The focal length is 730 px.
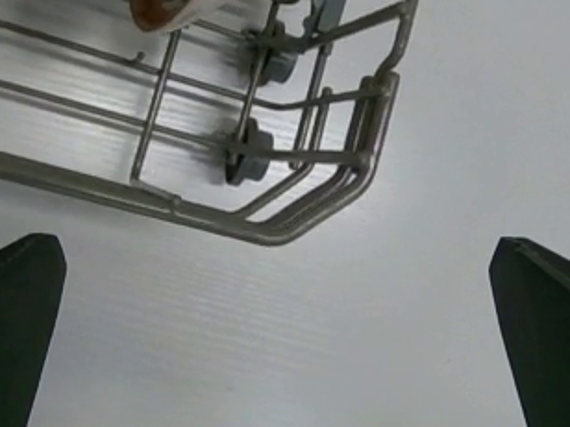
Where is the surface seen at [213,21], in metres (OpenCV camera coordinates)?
(-0.036, -0.099, 0.366)

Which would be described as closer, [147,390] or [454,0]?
[147,390]

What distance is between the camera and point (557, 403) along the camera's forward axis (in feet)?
0.39

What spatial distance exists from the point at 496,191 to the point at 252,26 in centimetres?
18.2

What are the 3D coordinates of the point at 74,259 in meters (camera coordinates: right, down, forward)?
(-0.105, 0.023, 0.367)

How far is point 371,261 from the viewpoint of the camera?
1.371 ft

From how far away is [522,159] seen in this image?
17.54 inches

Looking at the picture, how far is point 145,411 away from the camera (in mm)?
384

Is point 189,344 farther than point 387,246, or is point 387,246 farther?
point 387,246

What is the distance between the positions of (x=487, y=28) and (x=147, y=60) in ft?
0.68

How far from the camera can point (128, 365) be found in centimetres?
38.0

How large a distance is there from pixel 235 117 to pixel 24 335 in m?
0.26

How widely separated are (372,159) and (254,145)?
132mm

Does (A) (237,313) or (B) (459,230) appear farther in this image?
(B) (459,230)

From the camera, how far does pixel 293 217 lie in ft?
0.81

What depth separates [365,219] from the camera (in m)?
0.41

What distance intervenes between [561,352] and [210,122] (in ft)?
0.93

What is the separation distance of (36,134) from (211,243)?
10.5 cm

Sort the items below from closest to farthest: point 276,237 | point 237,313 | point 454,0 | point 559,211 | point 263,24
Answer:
point 276,237
point 263,24
point 237,313
point 454,0
point 559,211

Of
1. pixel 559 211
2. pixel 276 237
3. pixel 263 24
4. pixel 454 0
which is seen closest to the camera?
pixel 276 237

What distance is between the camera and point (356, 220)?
414 mm

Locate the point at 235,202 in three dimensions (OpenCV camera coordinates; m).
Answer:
(-0.026, -0.006, 0.389)

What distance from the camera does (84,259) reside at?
36.8cm
